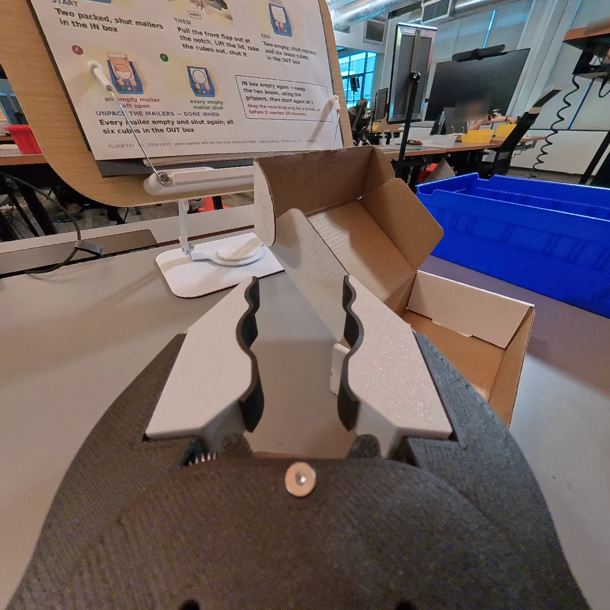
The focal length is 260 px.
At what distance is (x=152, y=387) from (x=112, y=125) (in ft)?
0.836

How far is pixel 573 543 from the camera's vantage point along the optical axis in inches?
5.41

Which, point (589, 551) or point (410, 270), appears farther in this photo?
point (410, 270)

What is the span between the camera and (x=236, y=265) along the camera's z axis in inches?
15.23

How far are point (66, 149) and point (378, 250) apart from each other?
10.98 inches

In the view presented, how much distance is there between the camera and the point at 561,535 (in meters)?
0.140

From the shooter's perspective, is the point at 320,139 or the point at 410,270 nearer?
the point at 410,270

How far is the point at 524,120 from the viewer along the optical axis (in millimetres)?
2761

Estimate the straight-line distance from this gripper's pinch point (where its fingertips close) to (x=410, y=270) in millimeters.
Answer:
162

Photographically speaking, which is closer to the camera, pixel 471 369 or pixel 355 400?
pixel 355 400

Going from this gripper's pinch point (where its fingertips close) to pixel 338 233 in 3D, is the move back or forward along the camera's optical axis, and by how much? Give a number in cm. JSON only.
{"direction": "forward", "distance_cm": 8.3}

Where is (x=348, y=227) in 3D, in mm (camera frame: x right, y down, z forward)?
(42, -75, 247)

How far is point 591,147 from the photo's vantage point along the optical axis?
15.490 feet

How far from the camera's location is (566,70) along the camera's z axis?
4653 millimetres

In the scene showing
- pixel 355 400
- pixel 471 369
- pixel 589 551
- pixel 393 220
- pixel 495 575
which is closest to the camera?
pixel 495 575

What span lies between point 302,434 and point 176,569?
0.155 metres

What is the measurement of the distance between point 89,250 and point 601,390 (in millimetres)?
624

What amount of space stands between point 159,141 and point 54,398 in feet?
0.777

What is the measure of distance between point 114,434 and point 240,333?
0.044 meters

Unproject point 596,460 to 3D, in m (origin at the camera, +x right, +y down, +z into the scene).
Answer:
(0.195, 0.104, 0.171)

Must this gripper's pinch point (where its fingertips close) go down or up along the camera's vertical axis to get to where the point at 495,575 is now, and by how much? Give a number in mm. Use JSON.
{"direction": "down", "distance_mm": 56}

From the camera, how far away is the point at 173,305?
313mm

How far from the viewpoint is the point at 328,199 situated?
0.779 feet

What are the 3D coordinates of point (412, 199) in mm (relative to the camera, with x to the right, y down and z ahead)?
(104, -102, 246)

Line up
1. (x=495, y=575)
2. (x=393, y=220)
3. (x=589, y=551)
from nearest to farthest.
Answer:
(x=495, y=575) → (x=589, y=551) → (x=393, y=220)

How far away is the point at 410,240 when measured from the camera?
26.2 cm

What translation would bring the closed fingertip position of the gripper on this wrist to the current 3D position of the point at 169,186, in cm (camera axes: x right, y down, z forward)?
(-12.6, -9.5, 8.4)
